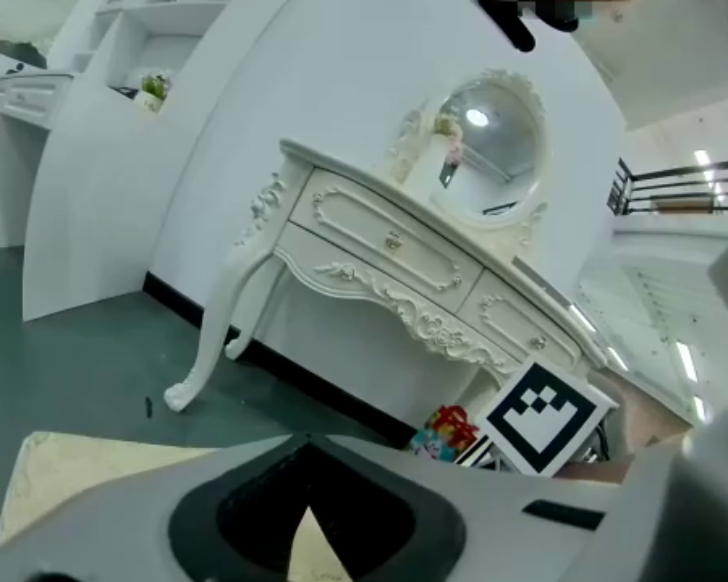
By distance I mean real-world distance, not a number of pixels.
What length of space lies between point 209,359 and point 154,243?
0.723m

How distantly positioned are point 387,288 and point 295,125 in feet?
2.490

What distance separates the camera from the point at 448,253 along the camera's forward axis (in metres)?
0.495

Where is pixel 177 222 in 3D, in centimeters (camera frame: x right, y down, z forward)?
(-77.3, -31.6, 83.1)

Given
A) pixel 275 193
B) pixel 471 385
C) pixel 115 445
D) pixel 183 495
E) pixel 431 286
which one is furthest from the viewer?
pixel 471 385

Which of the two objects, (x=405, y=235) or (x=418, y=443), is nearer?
(x=405, y=235)

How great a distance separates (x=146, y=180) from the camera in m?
0.634

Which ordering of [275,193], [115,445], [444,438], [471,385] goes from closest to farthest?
[115,445]
[275,193]
[444,438]
[471,385]

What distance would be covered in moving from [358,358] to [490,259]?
0.651 metres

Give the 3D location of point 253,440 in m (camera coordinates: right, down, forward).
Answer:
(-0.317, 0.454, 0.599)

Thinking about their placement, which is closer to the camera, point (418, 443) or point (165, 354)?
point (165, 354)

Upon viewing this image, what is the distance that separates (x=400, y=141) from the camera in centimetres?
82.0

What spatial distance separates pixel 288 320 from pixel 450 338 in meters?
0.638

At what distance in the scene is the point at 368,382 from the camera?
0.994 metres

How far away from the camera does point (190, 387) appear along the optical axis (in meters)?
0.514

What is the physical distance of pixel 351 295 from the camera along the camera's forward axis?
488mm

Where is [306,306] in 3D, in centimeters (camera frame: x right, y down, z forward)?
(-22.2, 5.9, 93.3)

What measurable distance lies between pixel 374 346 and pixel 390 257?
572 mm

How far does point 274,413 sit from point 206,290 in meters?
0.589

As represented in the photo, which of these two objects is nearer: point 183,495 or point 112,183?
point 183,495

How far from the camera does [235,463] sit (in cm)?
6.4

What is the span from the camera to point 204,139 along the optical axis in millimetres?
787

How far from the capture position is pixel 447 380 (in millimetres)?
1010
